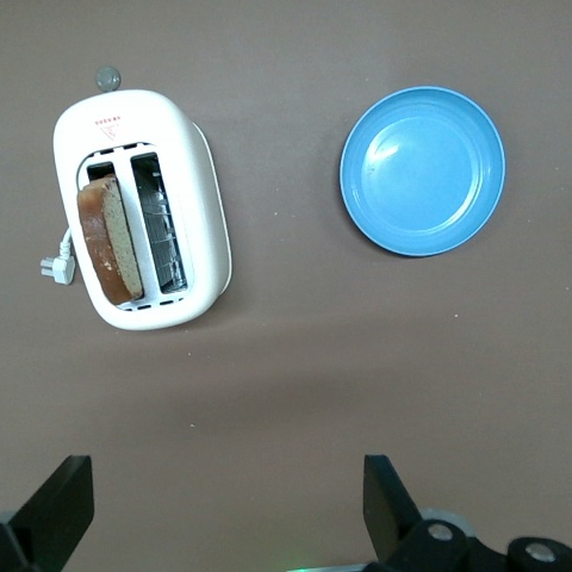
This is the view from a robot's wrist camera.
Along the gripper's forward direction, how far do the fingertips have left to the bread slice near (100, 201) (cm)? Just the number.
21.2

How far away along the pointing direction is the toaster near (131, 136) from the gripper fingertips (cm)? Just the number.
26.5

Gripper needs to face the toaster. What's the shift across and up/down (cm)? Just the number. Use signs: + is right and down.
[-10.4, -17.8]

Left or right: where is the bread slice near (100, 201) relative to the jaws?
left

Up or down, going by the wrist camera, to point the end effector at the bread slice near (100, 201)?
up

